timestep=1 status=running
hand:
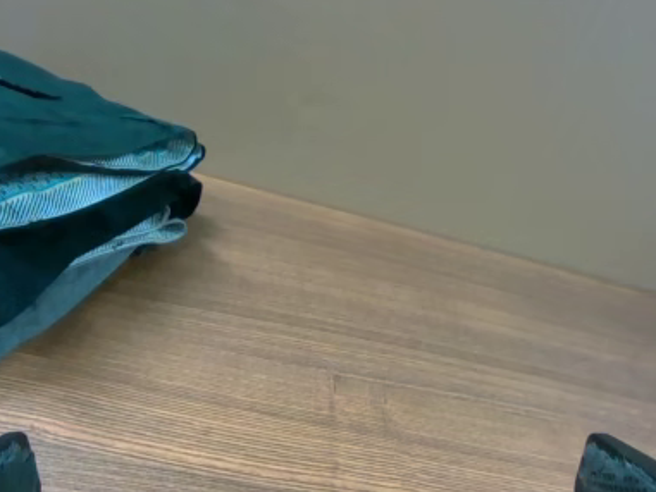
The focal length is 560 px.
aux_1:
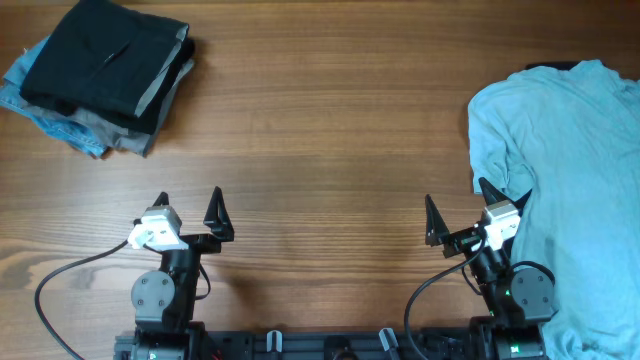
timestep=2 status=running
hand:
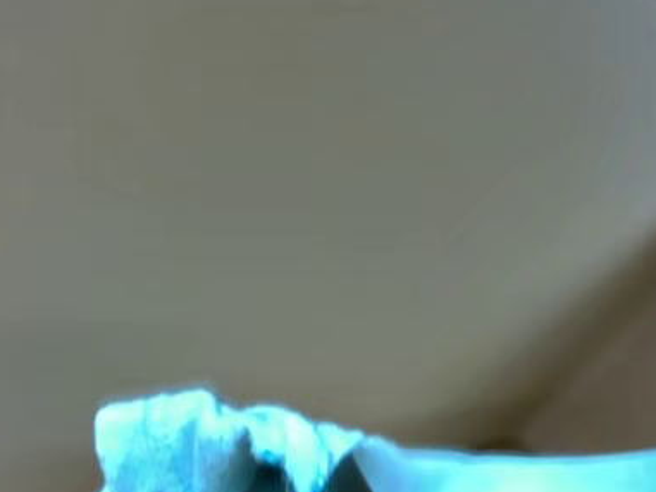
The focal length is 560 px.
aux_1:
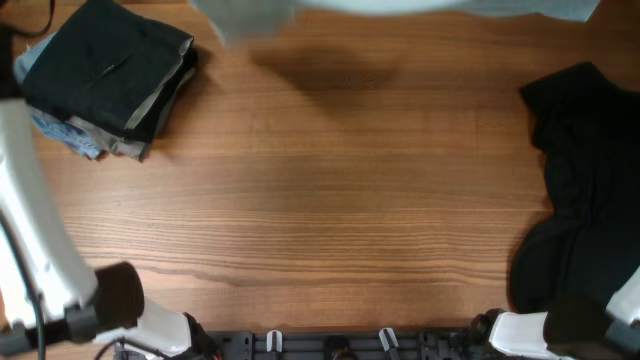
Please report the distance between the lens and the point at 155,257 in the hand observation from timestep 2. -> 17.2 inches
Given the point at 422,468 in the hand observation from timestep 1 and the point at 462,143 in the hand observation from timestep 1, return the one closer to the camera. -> the point at 422,468 in the hand observation from timestep 1
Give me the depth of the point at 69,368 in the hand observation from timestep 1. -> 12.4 inches
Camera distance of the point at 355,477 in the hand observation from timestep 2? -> 3.0 inches
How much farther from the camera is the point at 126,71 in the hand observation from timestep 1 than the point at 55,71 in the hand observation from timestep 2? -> 9.0 inches
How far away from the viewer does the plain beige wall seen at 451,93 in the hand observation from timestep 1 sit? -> 22.5 inches
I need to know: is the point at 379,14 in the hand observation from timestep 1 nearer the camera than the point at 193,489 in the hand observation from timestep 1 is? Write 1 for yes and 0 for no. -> 0
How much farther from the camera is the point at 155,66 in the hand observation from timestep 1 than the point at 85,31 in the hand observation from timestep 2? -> 9.2 inches
